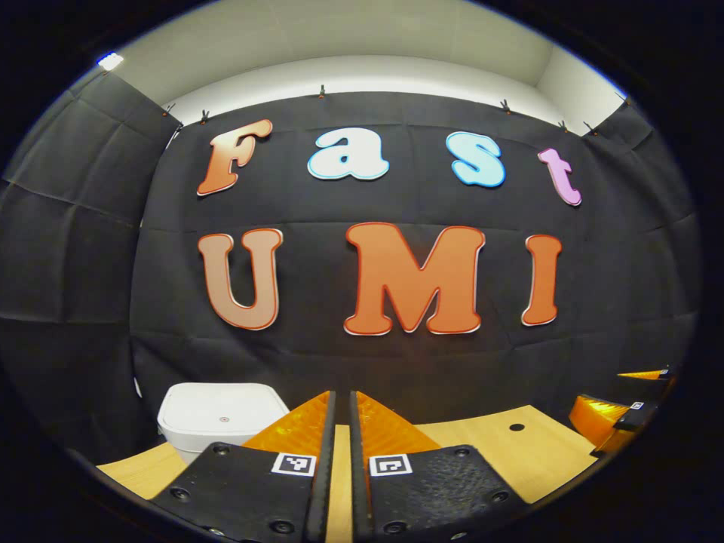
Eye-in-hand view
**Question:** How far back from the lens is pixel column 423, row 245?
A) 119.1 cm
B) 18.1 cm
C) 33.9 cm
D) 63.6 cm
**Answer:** D)

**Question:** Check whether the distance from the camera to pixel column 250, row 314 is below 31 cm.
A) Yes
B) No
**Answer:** B)

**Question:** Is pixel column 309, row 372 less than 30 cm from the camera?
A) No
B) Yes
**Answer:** A)

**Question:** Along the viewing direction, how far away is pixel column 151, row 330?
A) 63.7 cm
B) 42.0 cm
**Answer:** A)

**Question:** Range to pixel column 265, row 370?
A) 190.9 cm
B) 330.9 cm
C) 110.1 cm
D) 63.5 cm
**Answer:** D)

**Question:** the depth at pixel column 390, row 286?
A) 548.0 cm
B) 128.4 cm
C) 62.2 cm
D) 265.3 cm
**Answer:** C)

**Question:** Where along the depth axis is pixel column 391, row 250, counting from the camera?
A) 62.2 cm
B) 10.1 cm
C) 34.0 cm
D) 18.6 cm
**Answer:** A)

